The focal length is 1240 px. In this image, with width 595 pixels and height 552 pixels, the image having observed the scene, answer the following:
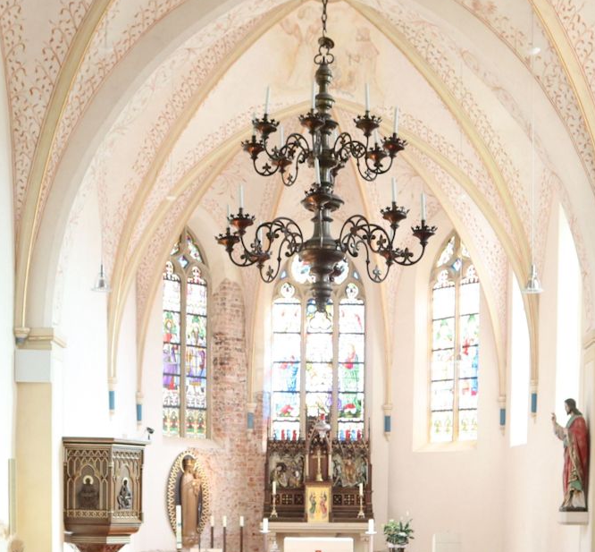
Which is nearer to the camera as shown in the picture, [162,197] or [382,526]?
[162,197]

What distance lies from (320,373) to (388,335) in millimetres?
1650

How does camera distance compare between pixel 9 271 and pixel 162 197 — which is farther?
pixel 162 197

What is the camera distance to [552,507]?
1812 cm

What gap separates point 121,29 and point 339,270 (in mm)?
5139

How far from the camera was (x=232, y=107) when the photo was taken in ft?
63.4

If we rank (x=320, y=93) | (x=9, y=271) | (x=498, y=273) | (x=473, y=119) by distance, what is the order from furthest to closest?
(x=498, y=273) → (x=473, y=119) → (x=9, y=271) → (x=320, y=93)

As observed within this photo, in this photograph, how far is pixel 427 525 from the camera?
23.7m

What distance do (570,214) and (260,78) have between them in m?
6.08

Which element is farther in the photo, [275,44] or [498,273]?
[498,273]

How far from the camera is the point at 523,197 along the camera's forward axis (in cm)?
1839

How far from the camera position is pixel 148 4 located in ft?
47.0

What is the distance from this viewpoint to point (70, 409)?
17183 millimetres

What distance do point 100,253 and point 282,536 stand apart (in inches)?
275

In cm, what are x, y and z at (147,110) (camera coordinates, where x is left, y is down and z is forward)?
(213, -235, 1780)

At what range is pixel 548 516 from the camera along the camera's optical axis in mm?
18378

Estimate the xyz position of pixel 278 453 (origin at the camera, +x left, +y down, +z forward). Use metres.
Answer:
(0.36, 3.37, 23.64)

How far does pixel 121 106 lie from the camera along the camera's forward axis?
47.6ft

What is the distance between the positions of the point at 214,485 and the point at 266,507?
157 cm

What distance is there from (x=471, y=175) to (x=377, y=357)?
6.43 metres

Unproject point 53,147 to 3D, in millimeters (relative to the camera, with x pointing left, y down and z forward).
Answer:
(2793, -1470, 14313)

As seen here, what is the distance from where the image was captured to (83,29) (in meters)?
13.7

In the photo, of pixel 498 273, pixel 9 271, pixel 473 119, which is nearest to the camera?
pixel 9 271
